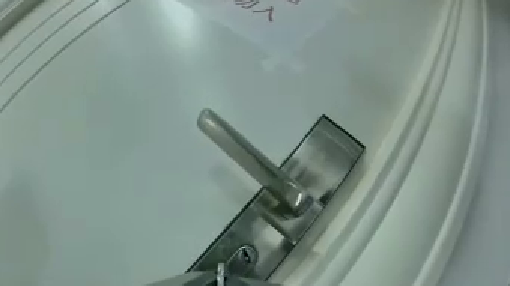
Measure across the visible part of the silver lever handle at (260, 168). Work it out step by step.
True span ≈ 12.8 cm
Endpoints: (199, 116), (306, 208)
Apparent span = √((306 − 199)² + (208 − 116)²) = 141 px
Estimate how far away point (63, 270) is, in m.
0.226
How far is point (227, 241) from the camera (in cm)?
23.6
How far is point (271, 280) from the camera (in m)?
0.218
